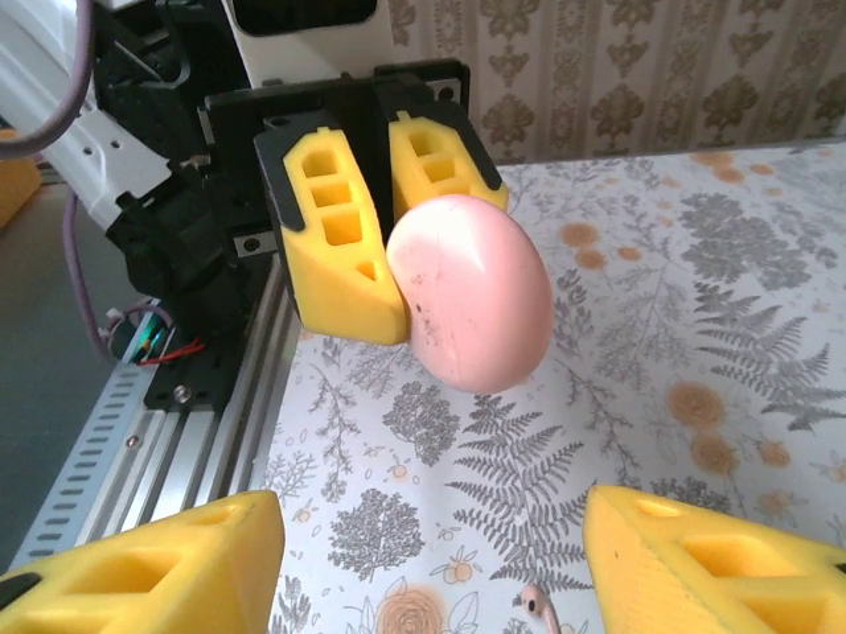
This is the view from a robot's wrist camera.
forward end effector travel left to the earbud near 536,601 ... 12.9 centimeters.
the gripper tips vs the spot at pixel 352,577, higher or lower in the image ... Higher.
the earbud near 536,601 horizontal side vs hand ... Right.
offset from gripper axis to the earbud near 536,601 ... 6.3 centimeters to the right and 20.3 centimeters down.
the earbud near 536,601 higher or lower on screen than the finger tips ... Lower.
